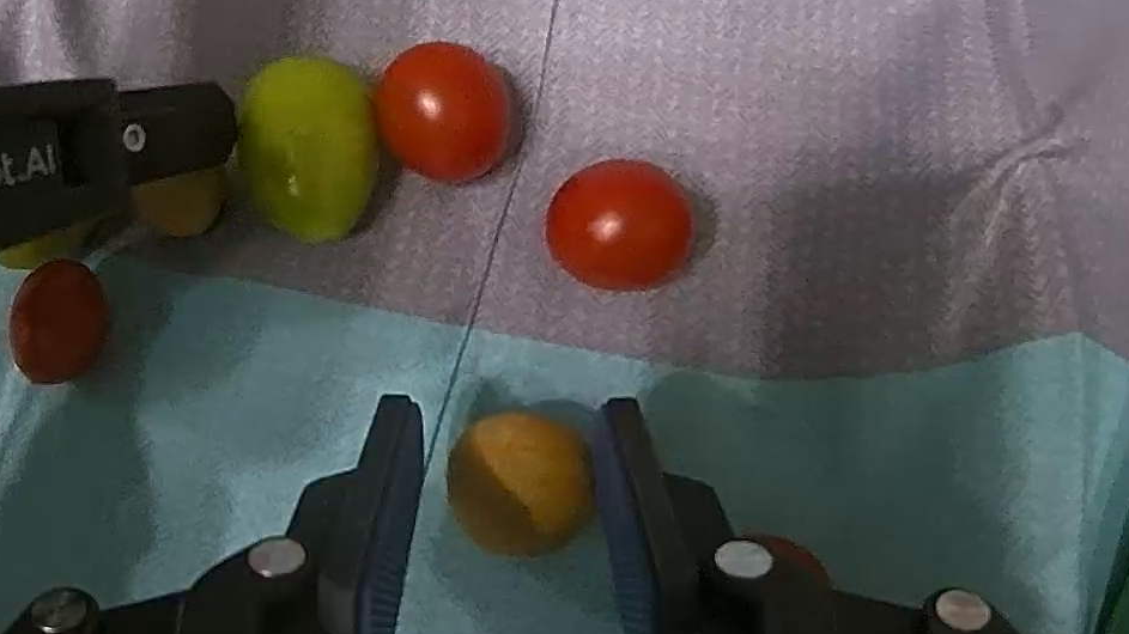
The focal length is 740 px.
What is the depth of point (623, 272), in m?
0.143
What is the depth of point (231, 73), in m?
0.187
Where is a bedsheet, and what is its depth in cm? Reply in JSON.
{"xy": [1046, 98], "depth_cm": 13.5}
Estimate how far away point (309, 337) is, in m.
0.158
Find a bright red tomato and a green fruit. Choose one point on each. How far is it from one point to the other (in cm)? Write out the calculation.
Bright red tomato: pixel (55, 330), depth: about 14.5 cm
Green fruit: pixel (308, 136), depth: about 15.0 cm
Offset across the image: about 7.5 cm
Depth offset = 15.0 - 14.5 = 0.5 cm
Distance = sqrt(offset across the image^2 + depth offset^2) = sqrt(7.5^2 + 0.5^2) = 7.5 cm
